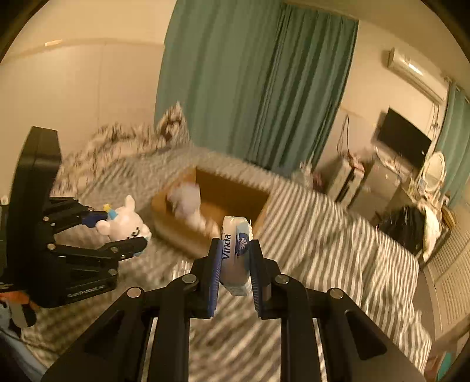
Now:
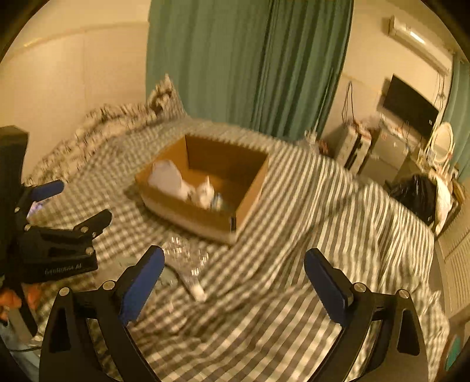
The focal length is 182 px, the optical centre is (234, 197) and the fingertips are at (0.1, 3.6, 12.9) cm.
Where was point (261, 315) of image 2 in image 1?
[262, 329]
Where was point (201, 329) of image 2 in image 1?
[210, 341]
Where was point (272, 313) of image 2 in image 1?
[270, 328]
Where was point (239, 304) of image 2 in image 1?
[242, 322]
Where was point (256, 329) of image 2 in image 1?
[258, 341]
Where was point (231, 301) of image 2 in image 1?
[234, 319]
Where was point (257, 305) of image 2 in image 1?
[258, 322]
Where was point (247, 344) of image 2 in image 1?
[252, 353]
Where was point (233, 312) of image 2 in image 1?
[237, 327]
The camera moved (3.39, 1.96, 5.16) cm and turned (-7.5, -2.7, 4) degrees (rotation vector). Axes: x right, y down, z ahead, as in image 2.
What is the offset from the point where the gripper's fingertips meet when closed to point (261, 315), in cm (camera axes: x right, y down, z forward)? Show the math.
In image 1: (262, 329)
Lens distortion: too large to triangulate
Depth by eye ~ 20.1 cm
Right of the camera ~ 3.5 cm
Down from the camera ~ 15.5 cm
Offset = (right, down, depth) - fingertips = (3.5, 15.5, 20.1) - (0.1, 3.6, 12.9) = (3.4, 11.9, 7.2) cm
Would the fingertips close on that exact spot? no
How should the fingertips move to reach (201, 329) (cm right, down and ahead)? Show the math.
In image 1: (210, 341)
Lens distortion: too large to triangulate
Depth by eye ~ 21.0 cm
Right of the camera ~ -4.8 cm
Down from the camera ~ 19.2 cm
Offset = (right, down, depth) - fingertips = (-4.8, 19.2, 21.0) - (0.1, 3.6, 12.9) = (-4.9, 15.6, 8.1) cm
Would the fingertips close on that exact spot? no
